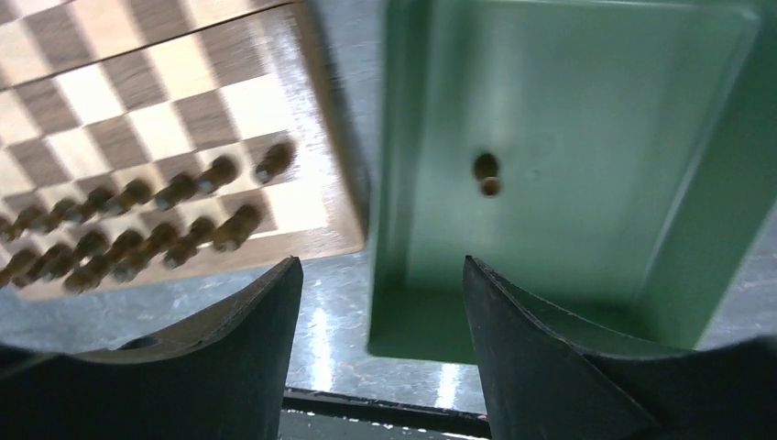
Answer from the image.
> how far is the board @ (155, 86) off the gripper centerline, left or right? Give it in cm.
12.4 centimeters to the left.
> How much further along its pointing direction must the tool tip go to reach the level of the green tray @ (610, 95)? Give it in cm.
10.6 centimeters ahead.
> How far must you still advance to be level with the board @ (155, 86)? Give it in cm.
11.2 centimeters forward.
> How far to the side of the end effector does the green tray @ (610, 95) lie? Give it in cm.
About 12.5 centimeters to the right, I think.
